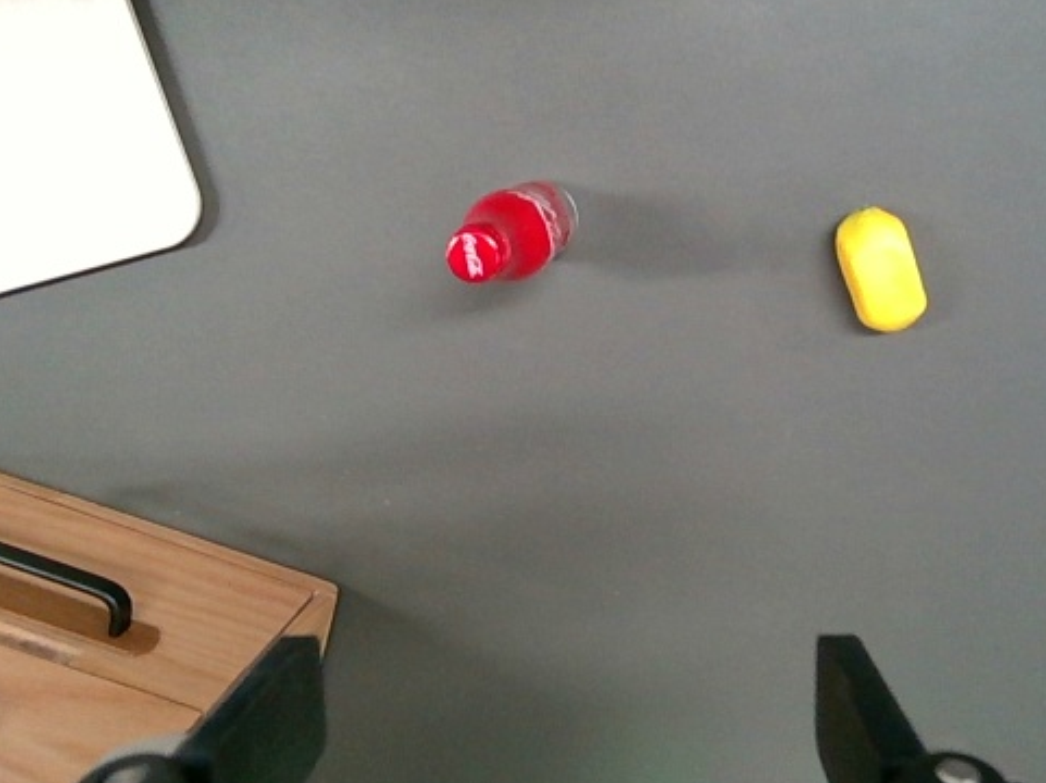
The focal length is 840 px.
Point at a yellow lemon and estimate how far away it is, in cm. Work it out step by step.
Location: (881, 266)
Opposite edges: (863, 210), (897, 331)
Span in the image = √((897 − 863)² + (331 − 210)²) = 126 px
Physical span ≈ 8.1 cm
Depth = focal length × physical span / span in the image = 840 × 8.1 / 126 = 54.0 cm
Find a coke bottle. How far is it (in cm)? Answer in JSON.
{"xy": [509, 235], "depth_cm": 41.9}
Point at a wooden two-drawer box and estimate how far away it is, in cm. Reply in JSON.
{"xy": [81, 625], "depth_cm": 53.2}
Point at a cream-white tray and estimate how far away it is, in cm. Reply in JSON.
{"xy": [16, 81], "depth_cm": 58.2}
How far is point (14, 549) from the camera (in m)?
0.54
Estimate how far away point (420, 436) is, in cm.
62.5
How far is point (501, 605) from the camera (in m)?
0.66
